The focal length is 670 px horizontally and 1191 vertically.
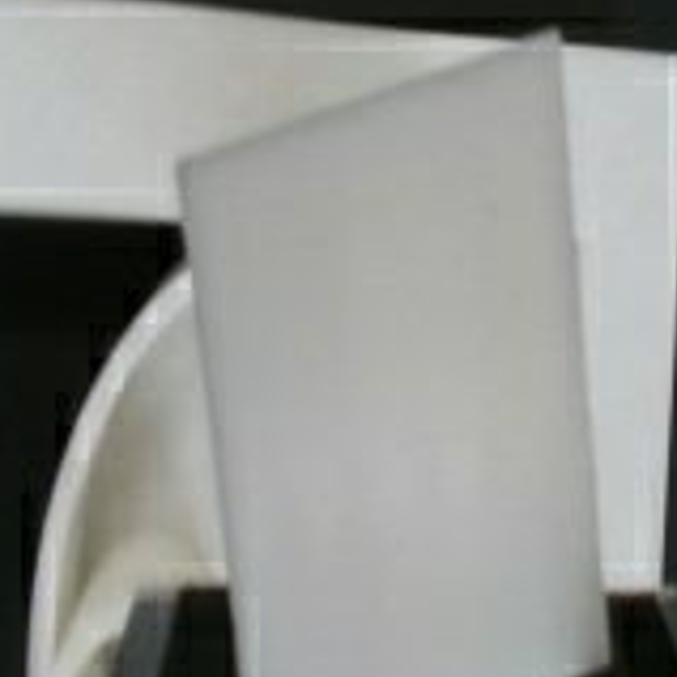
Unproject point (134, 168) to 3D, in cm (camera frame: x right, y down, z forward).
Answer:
(-3.4, -1.6, 11.5)

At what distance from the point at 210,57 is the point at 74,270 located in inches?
2.00

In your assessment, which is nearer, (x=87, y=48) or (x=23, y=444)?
(x=87, y=48)

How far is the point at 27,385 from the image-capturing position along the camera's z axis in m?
0.148

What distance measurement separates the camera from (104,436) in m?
0.139

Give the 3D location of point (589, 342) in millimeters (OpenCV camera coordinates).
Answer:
(48, 0, 127)

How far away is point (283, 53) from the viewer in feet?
0.375

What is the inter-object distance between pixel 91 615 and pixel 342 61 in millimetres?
78

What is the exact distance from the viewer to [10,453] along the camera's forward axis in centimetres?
15.0

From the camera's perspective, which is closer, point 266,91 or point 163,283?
point 266,91

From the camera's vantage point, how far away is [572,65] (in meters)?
0.121

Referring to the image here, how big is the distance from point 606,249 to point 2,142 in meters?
0.107

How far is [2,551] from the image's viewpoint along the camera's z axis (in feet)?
0.499

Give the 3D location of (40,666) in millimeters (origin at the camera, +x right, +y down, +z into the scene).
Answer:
(-56, 35, 131)

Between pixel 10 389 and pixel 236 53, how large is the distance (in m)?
0.071

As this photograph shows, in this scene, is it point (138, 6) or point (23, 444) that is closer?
point (138, 6)

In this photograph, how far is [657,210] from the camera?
0.125m

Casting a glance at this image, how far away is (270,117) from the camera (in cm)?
11.6

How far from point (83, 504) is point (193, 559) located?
2.5 centimetres

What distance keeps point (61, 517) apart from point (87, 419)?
13 millimetres

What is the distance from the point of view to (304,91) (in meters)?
0.116
